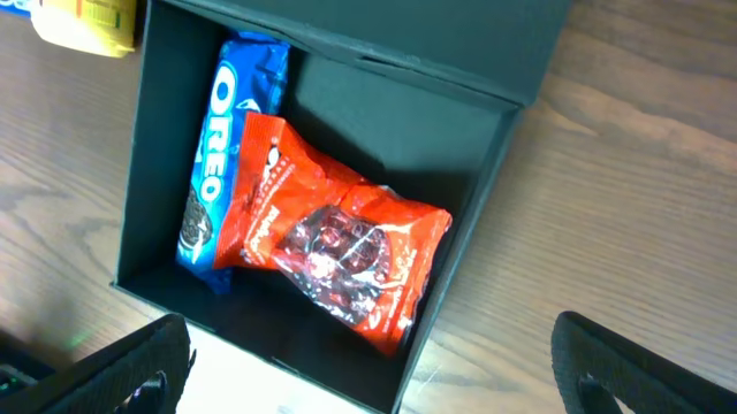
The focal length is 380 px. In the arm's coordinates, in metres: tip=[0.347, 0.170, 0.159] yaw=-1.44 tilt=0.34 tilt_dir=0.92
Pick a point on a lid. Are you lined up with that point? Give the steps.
Lid: pixel (472, 44)
Going straight down, the gripper lands at: (418, 229)
Offset right in the image ≈ 0.024 m
Offset up in the image ≈ 0.091 m
Image right, in the arm's axes = (cos(yaw), sin(yaw)) = (cos(-1.44), sin(-1.44)) = (0.130, -0.991)
Image up, in the arm's axes = (-sin(yaw), cos(yaw)) = (0.991, 0.130)
Move = offset right × image right + offset up × image up = 0.024 × (0.130, -0.991) + 0.091 × (0.991, 0.130) = (0.093, -0.012) m
Goal = tip + move = (0.347, 0.170) + (0.093, -0.012) = (0.440, 0.158) m
Length of the move = √(0.093² + (-0.012)²) = 0.094 m
Lined up (within 0.02 m)? 0.094 ≥ 0.02, so no
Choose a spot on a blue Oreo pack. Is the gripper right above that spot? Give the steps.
Blue Oreo pack: pixel (249, 82)
Going straight down, the gripper lands at: (418, 229)
Offset right in the image ≈ -0.109 m
Offset up in the image ≈ 0.084 m
Image right, in the arm's axes = (cos(yaw), sin(yaw)) = (cos(-1.44), sin(-1.44)) = (0.130, -0.991)
Image up, in the arm's axes = (-sin(yaw), cos(yaw)) = (0.991, 0.130)
Move = offset right × image right + offset up × image up = -0.109 × (0.130, -0.991) + 0.084 × (0.991, 0.130) = (0.069, 0.119) m
Goal = tip + move = (0.347, 0.170) + (0.069, 0.119) = (0.416, 0.289) m
Length of the move = √(0.069² + 0.119²) = 0.138 m
Lined up (within 0.02 m)? 0.138 ≥ 0.02, so no
